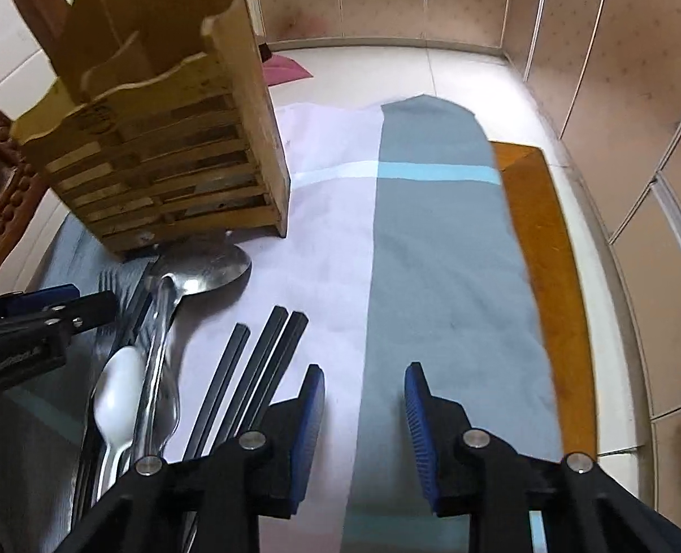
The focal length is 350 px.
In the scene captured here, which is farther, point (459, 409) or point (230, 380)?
point (230, 380)

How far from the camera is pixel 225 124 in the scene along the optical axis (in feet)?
0.476

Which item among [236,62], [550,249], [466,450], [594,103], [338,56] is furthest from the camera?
[338,56]

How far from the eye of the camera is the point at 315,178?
24.1 centimetres

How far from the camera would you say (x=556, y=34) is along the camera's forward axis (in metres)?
0.725

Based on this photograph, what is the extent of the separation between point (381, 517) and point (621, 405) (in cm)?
64.9

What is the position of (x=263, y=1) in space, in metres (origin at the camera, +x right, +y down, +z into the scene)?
(-0.390, -1.300, 1.245)

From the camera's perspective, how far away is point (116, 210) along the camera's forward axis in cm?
18.6

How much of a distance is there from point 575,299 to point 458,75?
1352 mm

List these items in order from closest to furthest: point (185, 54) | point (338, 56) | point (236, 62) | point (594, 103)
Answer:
point (236, 62)
point (185, 54)
point (594, 103)
point (338, 56)

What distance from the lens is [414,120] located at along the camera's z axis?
10.00 inches

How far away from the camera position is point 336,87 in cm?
117.7

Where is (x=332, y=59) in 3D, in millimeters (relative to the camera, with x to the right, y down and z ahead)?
(-54, -978, 1351)

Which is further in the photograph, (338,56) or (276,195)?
(338,56)

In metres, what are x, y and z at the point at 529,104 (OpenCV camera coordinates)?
(0.686, -0.651, 1.043)

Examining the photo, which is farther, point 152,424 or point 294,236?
point 294,236

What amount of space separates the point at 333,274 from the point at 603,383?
0.633 metres

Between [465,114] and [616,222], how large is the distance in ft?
2.007

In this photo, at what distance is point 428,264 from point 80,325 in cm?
18.9

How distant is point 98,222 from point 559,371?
0.966 ft

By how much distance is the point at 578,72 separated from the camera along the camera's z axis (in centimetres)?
66.1

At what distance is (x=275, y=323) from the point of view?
0.183 m

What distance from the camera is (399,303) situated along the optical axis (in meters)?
0.177
